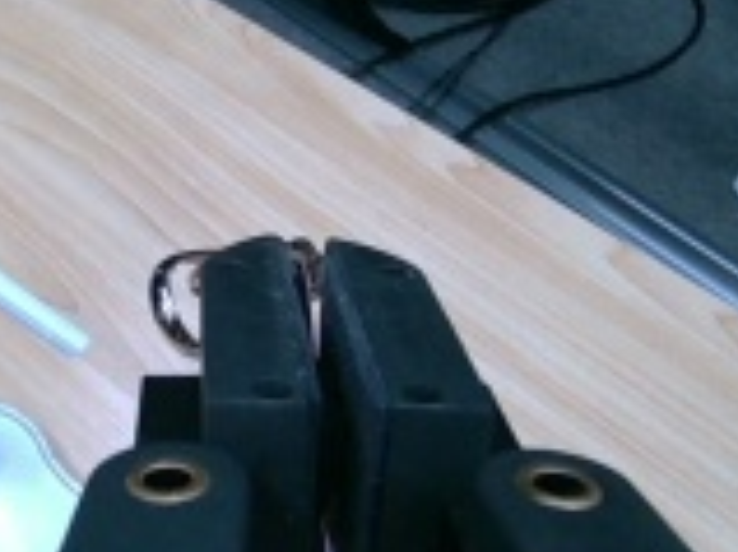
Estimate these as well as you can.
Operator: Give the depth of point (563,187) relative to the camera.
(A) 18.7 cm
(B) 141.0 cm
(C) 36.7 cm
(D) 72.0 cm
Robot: B
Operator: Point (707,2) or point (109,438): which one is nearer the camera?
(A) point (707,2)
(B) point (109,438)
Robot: B
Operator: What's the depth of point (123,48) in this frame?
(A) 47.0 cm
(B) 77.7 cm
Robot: A
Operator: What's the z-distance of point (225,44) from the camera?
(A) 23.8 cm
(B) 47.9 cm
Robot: B
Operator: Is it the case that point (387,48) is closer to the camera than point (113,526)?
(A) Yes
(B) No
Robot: B
